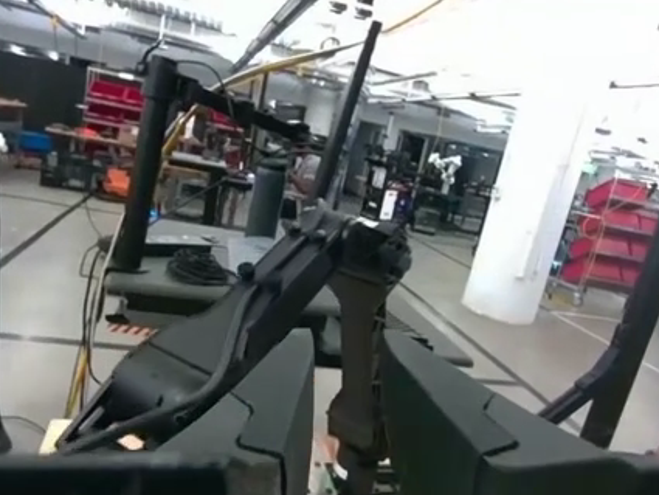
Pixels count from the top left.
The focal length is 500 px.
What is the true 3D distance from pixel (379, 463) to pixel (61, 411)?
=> 182.7 cm.
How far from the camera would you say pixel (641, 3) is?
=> 424.8 cm.
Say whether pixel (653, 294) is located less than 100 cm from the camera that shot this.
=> Yes.
